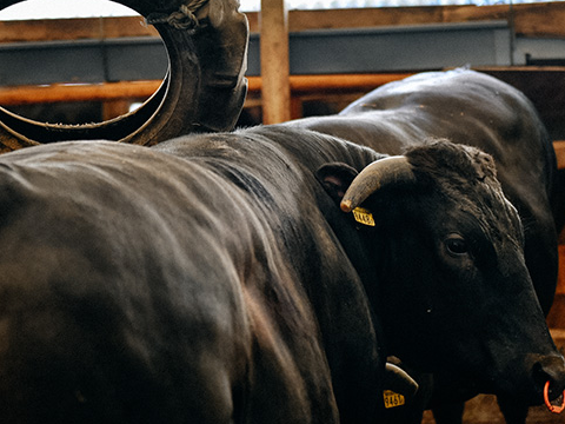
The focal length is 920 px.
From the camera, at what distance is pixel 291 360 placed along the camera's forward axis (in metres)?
1.63

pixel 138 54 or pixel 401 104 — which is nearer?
pixel 401 104

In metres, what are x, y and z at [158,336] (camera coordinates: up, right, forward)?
(-0.17, -0.17, 1.25)

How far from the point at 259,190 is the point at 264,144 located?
0.35 meters

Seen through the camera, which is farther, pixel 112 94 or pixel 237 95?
pixel 112 94

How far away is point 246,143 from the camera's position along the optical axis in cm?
219

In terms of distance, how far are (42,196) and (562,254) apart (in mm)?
5107

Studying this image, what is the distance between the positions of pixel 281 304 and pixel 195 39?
1.36 metres

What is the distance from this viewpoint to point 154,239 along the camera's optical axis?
1.33 m

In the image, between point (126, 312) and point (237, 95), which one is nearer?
point (126, 312)

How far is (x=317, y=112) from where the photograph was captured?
729cm

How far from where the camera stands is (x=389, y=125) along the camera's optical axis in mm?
3617

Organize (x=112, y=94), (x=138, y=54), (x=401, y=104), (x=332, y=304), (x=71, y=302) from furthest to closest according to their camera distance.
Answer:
1. (x=112, y=94)
2. (x=138, y=54)
3. (x=401, y=104)
4. (x=332, y=304)
5. (x=71, y=302)

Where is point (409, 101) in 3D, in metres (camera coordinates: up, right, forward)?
(0.50, 0.57, 4.15)

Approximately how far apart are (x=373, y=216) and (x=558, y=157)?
3.12 metres

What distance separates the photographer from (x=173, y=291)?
4.24 feet

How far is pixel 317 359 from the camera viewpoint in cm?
175

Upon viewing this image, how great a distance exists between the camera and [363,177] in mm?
2210

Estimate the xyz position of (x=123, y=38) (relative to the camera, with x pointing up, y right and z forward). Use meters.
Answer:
(0.97, -0.89, 5.08)

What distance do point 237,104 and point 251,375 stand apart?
158cm

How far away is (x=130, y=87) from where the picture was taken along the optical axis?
6.20 metres

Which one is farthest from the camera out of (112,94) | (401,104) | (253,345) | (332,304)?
(112,94)

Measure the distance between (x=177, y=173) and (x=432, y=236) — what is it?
2.90ft
